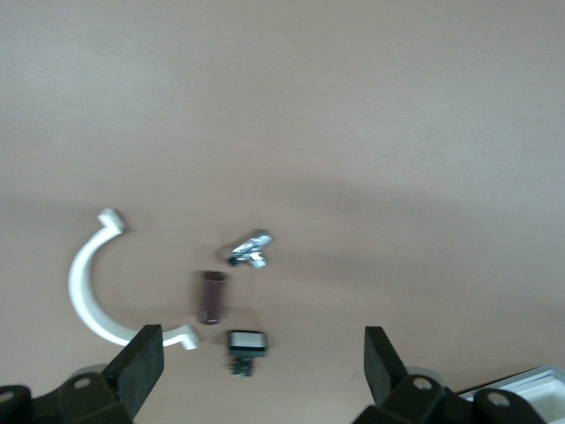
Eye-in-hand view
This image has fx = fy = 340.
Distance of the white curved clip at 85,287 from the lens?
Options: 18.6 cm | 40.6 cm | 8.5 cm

40.6 cm

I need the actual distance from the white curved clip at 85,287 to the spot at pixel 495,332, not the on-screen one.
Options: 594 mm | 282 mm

594 mm

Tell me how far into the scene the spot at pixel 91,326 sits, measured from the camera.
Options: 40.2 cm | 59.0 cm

40.2 cm

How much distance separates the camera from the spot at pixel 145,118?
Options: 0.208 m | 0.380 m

0.380 m

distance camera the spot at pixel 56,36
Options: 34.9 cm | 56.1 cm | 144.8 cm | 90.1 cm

34.9 cm

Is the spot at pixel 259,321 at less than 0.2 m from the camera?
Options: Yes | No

No

